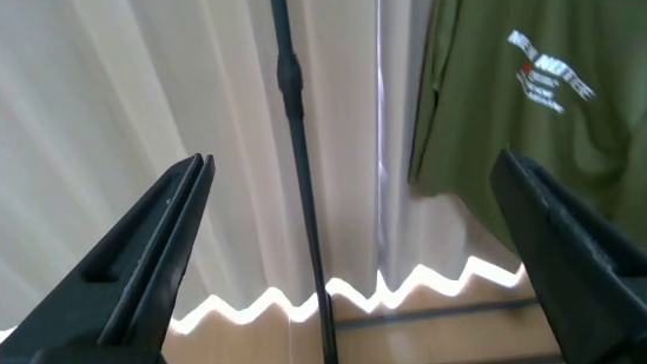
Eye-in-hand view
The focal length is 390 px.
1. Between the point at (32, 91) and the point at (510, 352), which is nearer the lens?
The point at (32, 91)
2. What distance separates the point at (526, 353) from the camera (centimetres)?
About 92.9 centimetres
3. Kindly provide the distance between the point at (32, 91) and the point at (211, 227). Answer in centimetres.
About 42.2 centimetres
